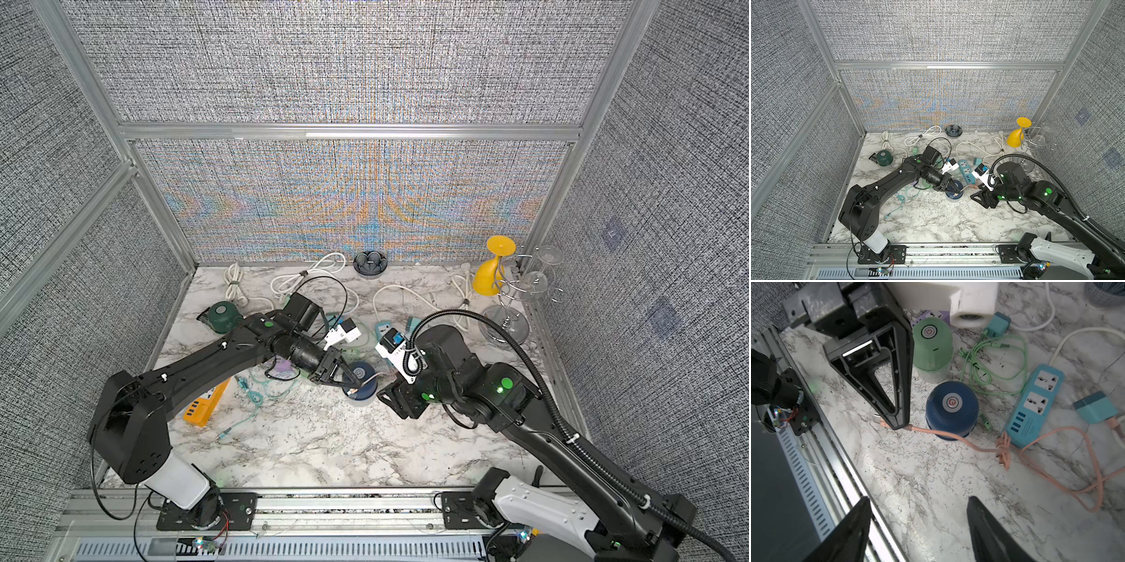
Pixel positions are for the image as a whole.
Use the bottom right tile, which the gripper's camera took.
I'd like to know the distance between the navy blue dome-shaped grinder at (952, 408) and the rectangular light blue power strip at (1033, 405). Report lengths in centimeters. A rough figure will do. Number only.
18
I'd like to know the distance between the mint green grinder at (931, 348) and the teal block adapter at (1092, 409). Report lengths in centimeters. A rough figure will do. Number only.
31
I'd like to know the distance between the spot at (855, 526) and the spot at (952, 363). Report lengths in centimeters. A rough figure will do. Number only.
37
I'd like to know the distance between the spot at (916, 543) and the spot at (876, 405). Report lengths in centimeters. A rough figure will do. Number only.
28
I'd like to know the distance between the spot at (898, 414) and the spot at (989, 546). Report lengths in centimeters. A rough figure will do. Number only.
10
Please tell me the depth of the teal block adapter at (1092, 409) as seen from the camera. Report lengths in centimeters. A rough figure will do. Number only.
32
